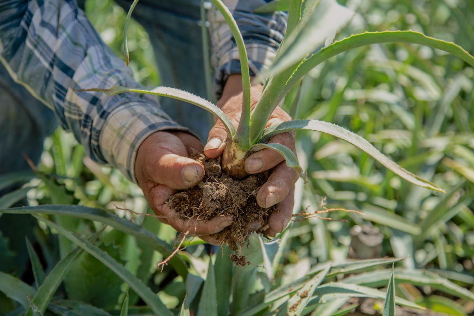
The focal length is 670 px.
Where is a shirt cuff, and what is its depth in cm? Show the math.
Location: (131, 133)
Edges: (105, 160), (158, 106)
Apparent size = √((158 - 105)² + (160 - 106)²) = 76 px
True size ≈ 8.6 cm
Distance from the camera = focal length × true size / apparent size = 670 × 8.6 / 76 = 75.8 cm
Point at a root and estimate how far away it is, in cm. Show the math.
Location: (322, 211)
Edges: (293, 215), (363, 213)
Apparent size = √((363 - 293)² + (215 - 213)²) = 70 px
True size ≈ 7.9 cm
Distance from the camera = focal length × true size / apparent size = 670 × 7.9 / 70 = 75.6 cm
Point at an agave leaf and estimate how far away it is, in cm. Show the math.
Location: (353, 141)
Edges: (273, 125), (444, 191)
Apparent size = √((444 - 273)² + (191 - 125)²) = 183 px
True size ≈ 17.9 cm
Distance from the camera = focal length × true size / apparent size = 670 × 17.9 / 183 = 65.5 cm
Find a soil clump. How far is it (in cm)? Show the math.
Location: (223, 202)
Edges: (180, 191), (267, 219)
Apparent size = √((267 - 180)² + (219 - 191)²) = 91 px
True size ≈ 9.6 cm
Distance from the camera = focal length × true size / apparent size = 670 × 9.6 / 91 = 70.7 cm
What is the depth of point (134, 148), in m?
0.748
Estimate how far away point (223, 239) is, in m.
0.707
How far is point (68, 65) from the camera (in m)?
0.788
